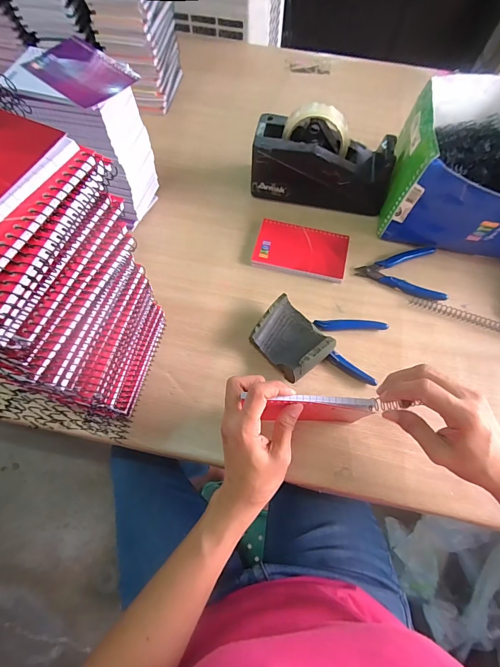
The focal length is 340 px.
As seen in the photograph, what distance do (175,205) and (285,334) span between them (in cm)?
29.6

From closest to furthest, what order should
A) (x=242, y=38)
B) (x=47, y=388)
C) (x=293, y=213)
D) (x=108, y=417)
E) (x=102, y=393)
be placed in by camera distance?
(x=47, y=388), (x=102, y=393), (x=108, y=417), (x=293, y=213), (x=242, y=38)

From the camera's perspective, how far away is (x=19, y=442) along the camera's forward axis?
1.250m

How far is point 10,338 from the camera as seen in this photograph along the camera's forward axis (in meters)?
0.203

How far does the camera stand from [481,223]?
1.382 ft

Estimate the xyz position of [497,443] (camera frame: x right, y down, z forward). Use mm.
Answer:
(207, 91, 283)

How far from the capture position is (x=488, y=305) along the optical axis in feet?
1.553

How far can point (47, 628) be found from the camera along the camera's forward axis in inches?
40.83

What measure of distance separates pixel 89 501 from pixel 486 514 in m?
1.236

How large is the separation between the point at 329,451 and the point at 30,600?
125.3 centimetres

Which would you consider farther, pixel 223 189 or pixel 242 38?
pixel 242 38

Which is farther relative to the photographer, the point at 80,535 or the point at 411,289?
the point at 80,535

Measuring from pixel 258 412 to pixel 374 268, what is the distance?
295 mm

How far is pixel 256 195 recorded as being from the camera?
543mm

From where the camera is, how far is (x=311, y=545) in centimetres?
47.7

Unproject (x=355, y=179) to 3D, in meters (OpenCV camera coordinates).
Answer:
(0.156, -0.229, 0.502)

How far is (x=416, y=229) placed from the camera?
47.8 centimetres

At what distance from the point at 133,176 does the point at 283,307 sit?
0.275 meters

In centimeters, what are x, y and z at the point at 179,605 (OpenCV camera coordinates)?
(-6.2, 23.6, 29.4)

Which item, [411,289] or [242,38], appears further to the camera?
[242,38]

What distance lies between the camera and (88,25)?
0.542 meters

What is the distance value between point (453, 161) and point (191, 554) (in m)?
0.585

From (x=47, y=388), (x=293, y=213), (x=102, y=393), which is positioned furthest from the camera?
(x=293, y=213)
